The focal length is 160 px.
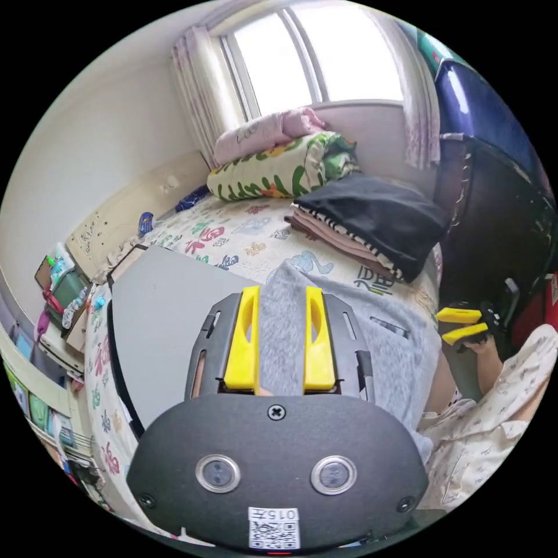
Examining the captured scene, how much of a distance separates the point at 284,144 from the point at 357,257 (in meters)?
1.177

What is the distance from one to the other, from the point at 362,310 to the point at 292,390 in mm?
304

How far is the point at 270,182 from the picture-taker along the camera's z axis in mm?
1211

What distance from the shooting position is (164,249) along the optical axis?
50.59 inches

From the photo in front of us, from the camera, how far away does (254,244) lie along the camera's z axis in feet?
2.901

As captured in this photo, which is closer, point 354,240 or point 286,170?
point 354,240

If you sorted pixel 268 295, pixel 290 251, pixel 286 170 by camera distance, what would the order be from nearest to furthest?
pixel 268 295 < pixel 290 251 < pixel 286 170

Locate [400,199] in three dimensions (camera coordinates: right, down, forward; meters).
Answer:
(0.513, -0.363, 0.532)

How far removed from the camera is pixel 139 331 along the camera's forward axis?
63.5 cm

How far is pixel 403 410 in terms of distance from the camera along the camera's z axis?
0.751ft

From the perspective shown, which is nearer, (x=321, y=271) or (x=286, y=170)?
(x=321, y=271)

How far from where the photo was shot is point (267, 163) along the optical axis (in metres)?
1.134

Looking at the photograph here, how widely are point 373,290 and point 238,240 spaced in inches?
31.43

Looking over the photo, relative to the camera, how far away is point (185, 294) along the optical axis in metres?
0.715

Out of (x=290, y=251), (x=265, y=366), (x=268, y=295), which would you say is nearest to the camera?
(x=265, y=366)

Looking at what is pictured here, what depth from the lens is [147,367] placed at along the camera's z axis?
48.2 cm

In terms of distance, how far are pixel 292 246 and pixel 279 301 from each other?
14.16 inches

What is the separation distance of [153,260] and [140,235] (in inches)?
66.74

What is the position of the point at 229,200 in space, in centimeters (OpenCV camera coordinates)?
(-60.8, -99.8, 175.0)

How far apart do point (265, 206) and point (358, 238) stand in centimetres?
97.3

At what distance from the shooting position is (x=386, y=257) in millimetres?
510

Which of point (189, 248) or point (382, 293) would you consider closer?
point (382, 293)

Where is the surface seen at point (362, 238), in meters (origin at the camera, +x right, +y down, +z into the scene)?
(0.310, -0.176, 0.559)
